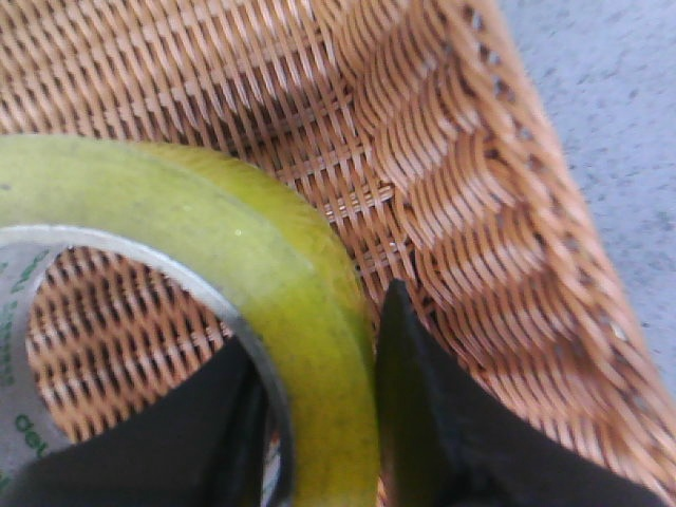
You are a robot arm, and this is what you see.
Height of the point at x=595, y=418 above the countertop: 5.2 centimeters
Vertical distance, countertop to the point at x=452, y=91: 5.2 centimeters
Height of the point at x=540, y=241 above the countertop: 5.8 centimeters
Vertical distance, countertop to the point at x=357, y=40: 2.2 centimeters
